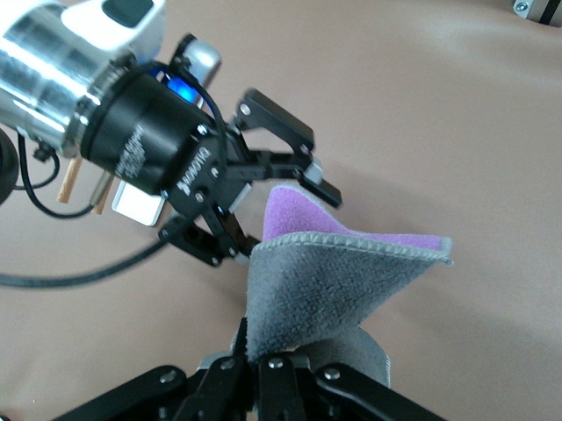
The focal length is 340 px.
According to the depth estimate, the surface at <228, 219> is 25.5 cm from the camera.
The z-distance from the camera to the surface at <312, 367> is 14.9 cm.
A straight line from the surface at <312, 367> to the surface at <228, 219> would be 13.5 cm long.
